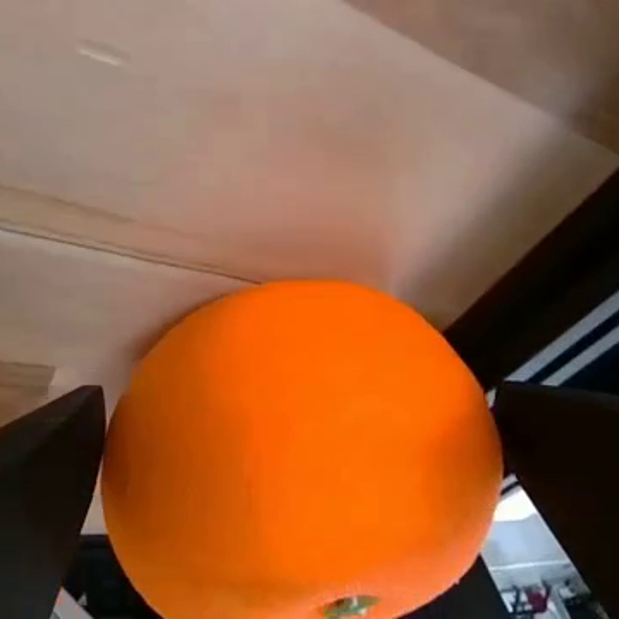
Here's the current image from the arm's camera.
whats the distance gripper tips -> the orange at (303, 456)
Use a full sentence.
The separation between the fingertips and the orange at (303, 456) measures 2.2 cm.

